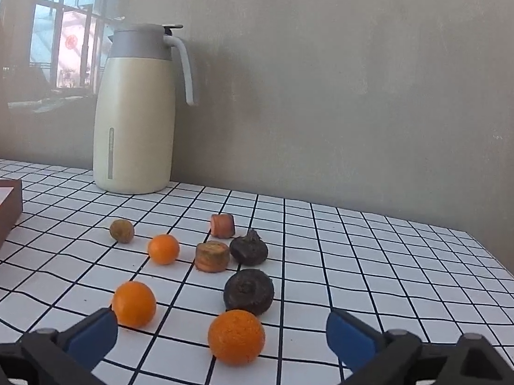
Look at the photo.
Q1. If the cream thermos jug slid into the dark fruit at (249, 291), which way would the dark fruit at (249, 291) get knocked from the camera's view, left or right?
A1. right

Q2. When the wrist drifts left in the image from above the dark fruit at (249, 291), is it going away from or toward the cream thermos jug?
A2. toward

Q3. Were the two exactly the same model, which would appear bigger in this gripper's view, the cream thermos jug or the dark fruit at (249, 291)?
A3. the dark fruit

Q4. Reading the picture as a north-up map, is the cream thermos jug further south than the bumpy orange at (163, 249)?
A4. no

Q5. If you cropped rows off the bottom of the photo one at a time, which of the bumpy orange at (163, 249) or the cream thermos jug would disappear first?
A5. the bumpy orange

